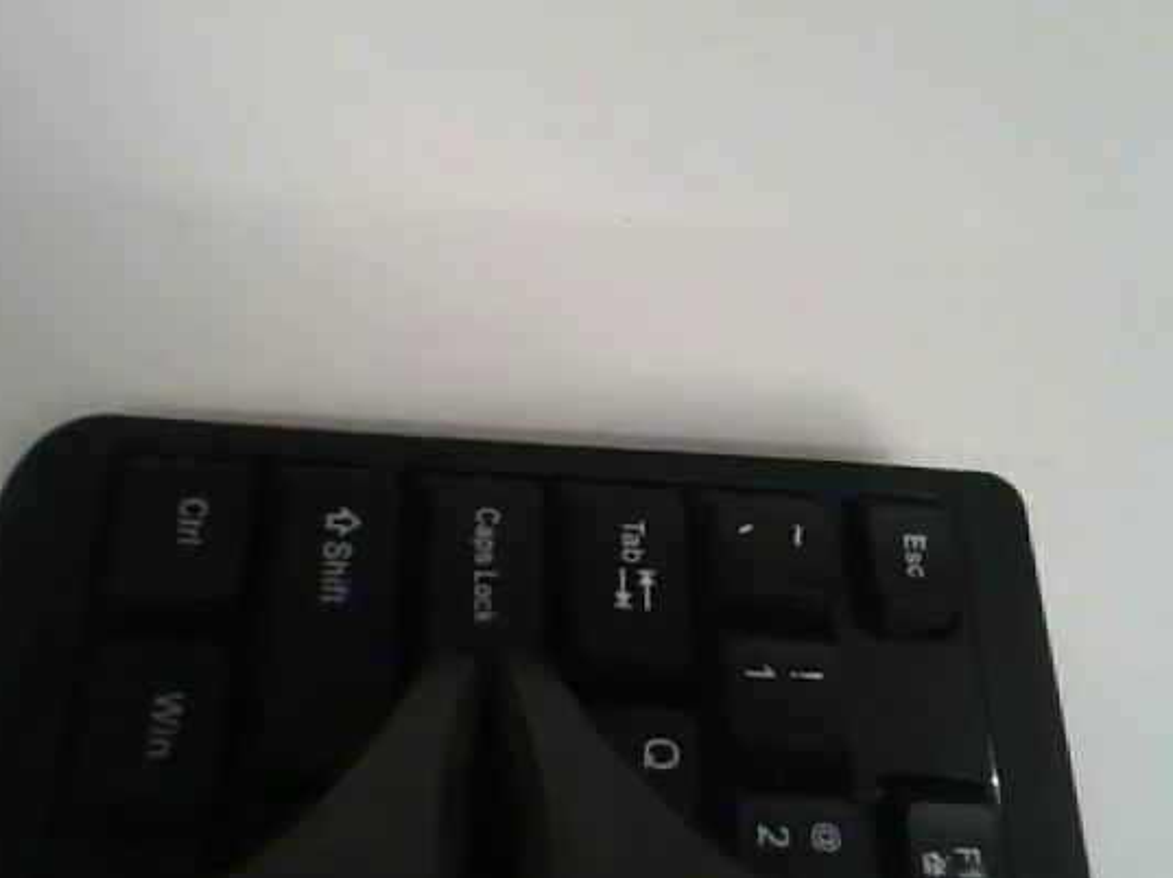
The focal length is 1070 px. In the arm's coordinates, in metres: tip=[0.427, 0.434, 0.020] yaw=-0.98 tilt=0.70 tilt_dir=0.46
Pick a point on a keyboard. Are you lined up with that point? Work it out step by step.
Keyboard: pixel (320, 558)
Spot straight below the gripper: (455, 794)
Gap right in the image ≈ -0.020 m
Gap up in the image ≈ 0.026 m
Image right, in the arm's axes = (cos(yaw), sin(yaw)) = (cos(-0.98), sin(-0.98)) = (0.557, -0.830)
Image up, in the arm's axes = (-sin(yaw), cos(yaw)) = (0.830, 0.557)
Move = gap right * image right + gap up * image up = -0.020 * (0.557, -0.830) + 0.026 * (0.830, 0.557) = (0.010, 0.031) m
Goal = tip + move = (0.427, 0.434) + (0.010, 0.031) = (0.437, 0.465) m
Length of the move = sqrt(0.010^2 + 0.031^2) = 0.033 m
Lined up (within 0.02 m)? 0.033 >= 0.02, so no
